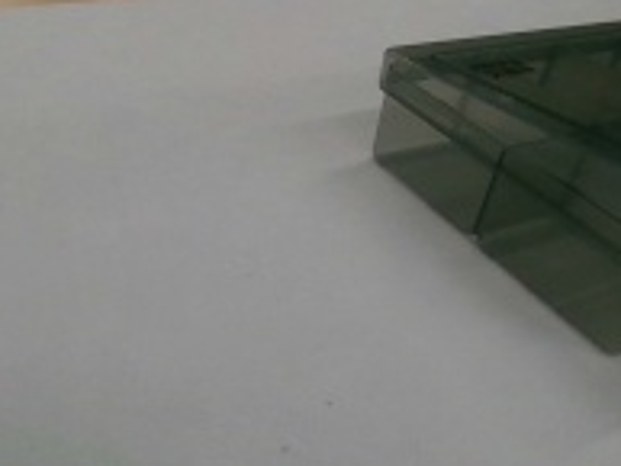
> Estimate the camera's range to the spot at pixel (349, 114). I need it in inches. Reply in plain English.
From where the picture was taken, the spot at pixel (349, 114) is about 13 in away.
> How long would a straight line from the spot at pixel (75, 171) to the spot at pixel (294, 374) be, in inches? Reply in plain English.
The estimated distance from the spot at pixel (294, 374) to the spot at pixel (75, 171) is 5 in.
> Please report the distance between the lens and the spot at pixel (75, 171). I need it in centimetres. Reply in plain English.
The spot at pixel (75, 171) sits 26 cm from the camera.
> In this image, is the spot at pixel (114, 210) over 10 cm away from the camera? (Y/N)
Y
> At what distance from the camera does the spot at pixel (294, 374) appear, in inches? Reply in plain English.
From where the picture was taken, the spot at pixel (294, 374) is about 8 in away.
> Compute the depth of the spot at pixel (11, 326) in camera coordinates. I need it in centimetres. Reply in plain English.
The spot at pixel (11, 326) sits 19 cm from the camera.
